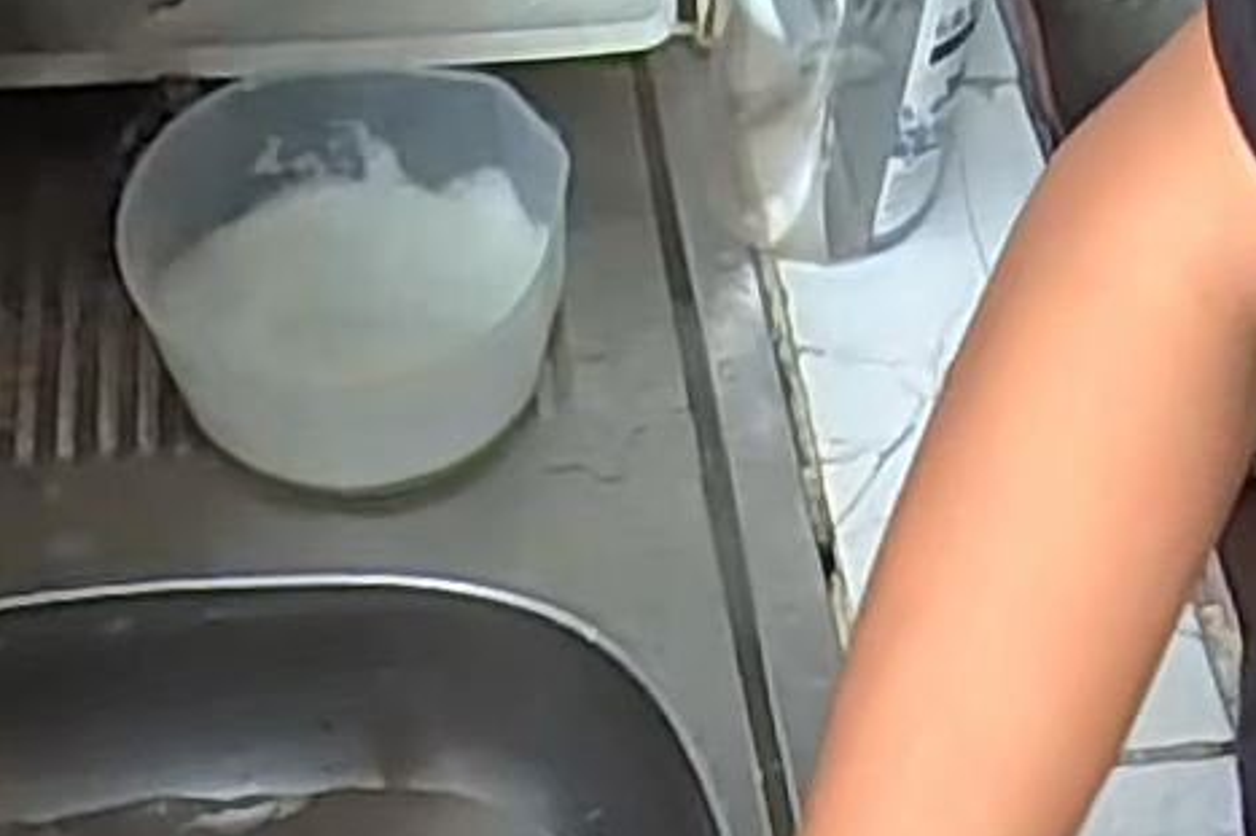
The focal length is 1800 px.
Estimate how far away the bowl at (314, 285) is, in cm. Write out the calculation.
Opposite edges: (114, 254), (567, 254)
True span: about 16.1 cm
Span in pixels = 567 - 114 = 453 px
Depth = focal length * true span / span in pixels = 1800 * 16.1 / 453 = 64.0 cm
